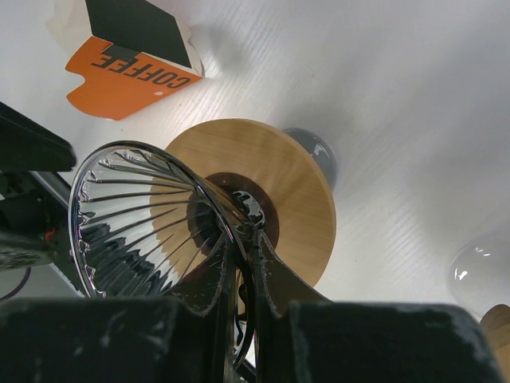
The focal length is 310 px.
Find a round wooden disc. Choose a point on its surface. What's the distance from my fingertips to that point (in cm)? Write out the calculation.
Where the fingertips would meet: at (247, 236), depth ≈ 14.9 cm
Round wooden disc: at (247, 148), depth ≈ 16.8 cm
Ahead = object depth - fingertip depth = 16.8 - 14.9 = 1.9 cm
Right of the fingertips ≈ 0.0 cm
Down from the fingertips ≈ -4.5 cm
Distance = √(ahead² + right² + down²) = √(1.9² + 0.0² + (-4.5)²) = 4.9 cm
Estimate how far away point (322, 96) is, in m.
0.281
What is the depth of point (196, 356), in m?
0.036
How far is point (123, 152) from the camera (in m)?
0.132
